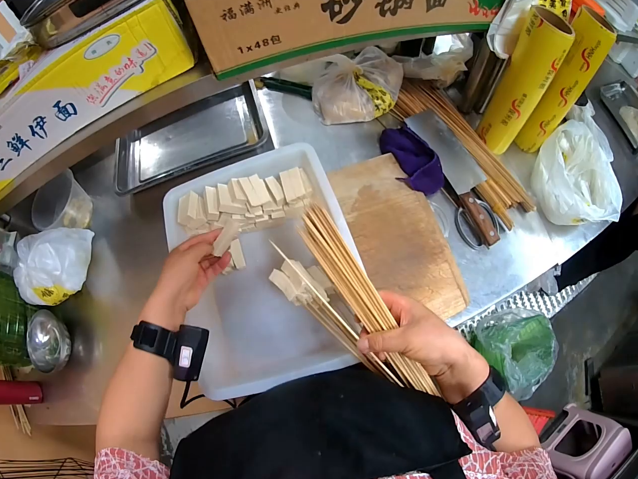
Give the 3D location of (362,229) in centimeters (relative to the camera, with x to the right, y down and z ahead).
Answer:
(7.9, -1.7, 55.0)

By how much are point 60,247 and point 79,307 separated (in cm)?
16.9

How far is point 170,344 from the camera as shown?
319mm

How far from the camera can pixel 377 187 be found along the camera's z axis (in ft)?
1.898

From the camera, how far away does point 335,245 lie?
0.339 metres

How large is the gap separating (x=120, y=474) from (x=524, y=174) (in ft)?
3.073

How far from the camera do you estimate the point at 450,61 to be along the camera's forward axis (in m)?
0.478

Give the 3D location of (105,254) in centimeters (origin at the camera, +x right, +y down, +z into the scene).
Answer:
(-51.3, 4.2, 61.6)

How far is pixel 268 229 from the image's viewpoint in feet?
1.790

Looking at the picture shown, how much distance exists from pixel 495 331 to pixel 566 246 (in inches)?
20.74

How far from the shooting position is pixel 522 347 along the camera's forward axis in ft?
3.516

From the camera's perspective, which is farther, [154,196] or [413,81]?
[413,81]

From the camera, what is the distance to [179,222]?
0.469 m

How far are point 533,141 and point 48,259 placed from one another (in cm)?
114.0

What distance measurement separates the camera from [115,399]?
0.249 meters

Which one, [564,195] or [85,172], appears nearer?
[564,195]

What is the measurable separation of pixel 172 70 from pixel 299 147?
0.790ft

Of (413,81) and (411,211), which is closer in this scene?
(411,211)

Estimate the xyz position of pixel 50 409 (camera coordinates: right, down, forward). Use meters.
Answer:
(-0.667, 0.452, 0.468)

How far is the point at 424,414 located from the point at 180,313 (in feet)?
0.990

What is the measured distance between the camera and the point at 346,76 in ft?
2.073
